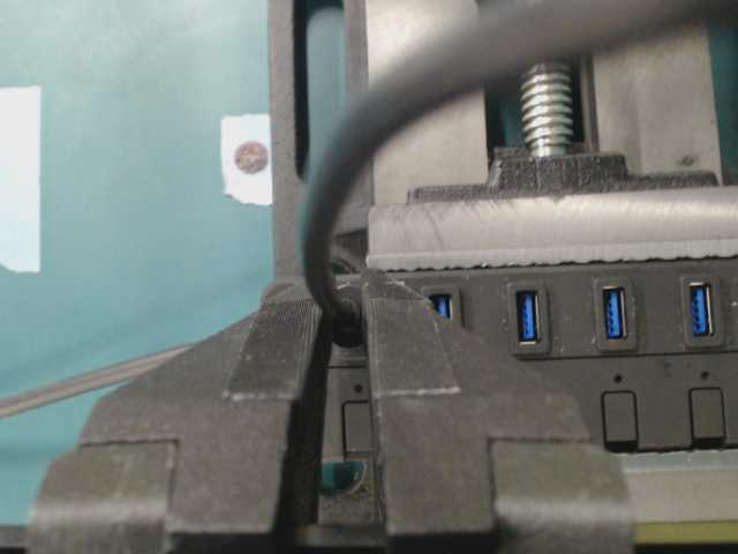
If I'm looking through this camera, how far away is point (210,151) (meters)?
0.246 meters
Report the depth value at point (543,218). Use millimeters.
185 millimeters
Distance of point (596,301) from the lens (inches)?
7.1 inches
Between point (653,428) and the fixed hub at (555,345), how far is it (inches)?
1.2 inches
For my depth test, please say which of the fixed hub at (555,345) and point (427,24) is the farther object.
point (427,24)
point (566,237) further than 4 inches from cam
yes
